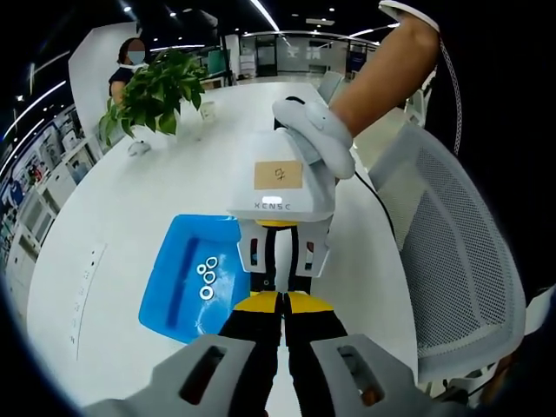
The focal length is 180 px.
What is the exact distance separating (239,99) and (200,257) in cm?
96.5

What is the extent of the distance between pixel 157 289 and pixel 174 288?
0.111ft

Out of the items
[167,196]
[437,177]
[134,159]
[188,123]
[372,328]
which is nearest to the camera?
[372,328]

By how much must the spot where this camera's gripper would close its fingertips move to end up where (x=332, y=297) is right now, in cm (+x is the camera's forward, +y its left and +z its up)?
(9.4, -6.2, -5.6)

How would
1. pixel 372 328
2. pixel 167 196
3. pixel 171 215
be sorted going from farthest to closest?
pixel 167 196 > pixel 171 215 > pixel 372 328

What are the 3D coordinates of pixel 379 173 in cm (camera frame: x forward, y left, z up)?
(36.2, -21.8, 7.9)

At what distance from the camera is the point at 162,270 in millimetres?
194

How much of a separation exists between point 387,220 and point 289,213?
0.896 ft

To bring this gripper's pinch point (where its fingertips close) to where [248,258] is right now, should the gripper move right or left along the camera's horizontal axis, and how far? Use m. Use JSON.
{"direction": "left", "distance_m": 0.035}

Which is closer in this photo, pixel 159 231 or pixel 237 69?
pixel 159 231

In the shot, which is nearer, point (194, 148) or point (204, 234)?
point (204, 234)

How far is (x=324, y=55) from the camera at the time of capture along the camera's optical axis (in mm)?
4295

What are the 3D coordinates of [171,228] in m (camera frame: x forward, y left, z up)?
(0.226, 0.156, -0.028)

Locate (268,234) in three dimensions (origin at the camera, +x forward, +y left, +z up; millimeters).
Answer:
(166, 12, -23)

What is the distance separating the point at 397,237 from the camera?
0.31 m

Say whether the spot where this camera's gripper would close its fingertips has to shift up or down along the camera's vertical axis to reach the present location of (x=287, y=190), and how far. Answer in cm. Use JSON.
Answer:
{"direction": "up", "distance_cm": 6.8}

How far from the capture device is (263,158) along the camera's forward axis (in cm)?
10.0

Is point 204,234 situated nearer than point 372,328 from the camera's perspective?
No

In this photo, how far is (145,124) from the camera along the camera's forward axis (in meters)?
0.35

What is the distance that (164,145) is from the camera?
0.53 m

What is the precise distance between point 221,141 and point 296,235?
462 millimetres

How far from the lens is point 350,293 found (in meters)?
0.21

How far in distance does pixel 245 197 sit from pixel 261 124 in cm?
56.8

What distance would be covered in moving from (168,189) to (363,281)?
1.412 ft

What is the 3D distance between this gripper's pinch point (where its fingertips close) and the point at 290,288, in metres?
0.06

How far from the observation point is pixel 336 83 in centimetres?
77.5

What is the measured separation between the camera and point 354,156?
0.43 metres
